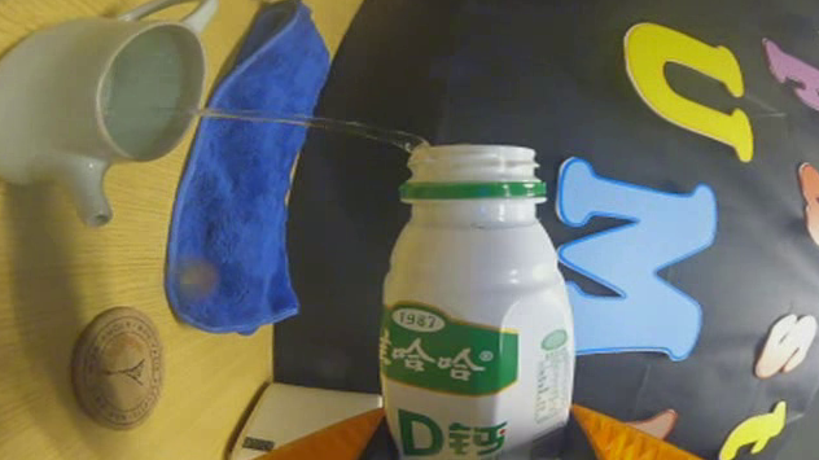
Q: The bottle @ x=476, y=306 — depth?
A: 0.097 meters.
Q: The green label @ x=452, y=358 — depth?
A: 0.100 meters.
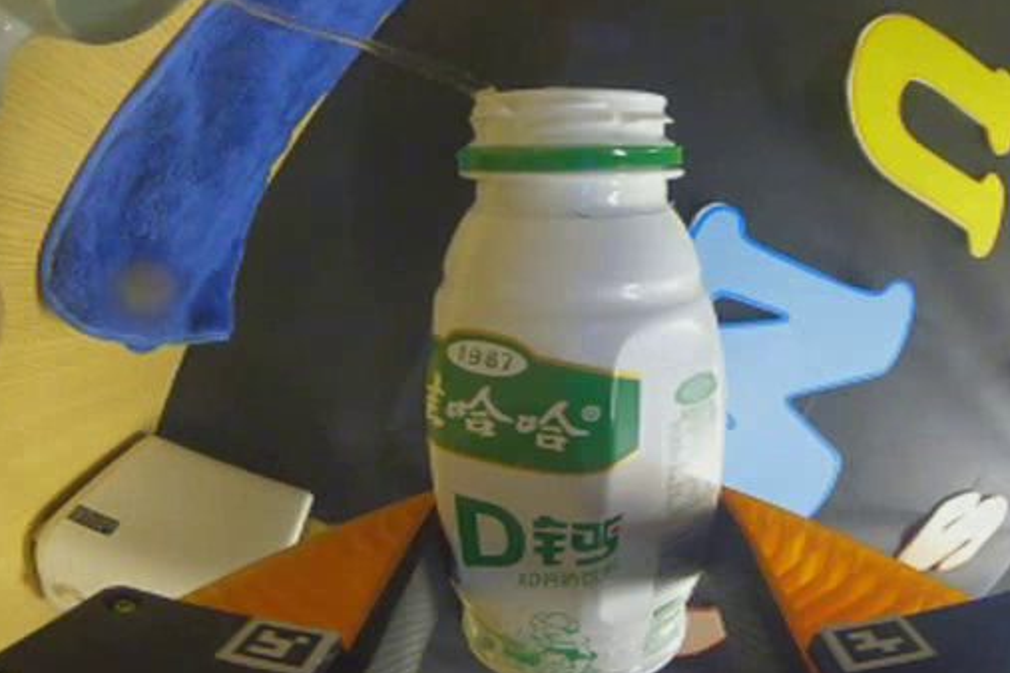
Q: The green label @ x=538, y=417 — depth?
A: 0.100 meters.
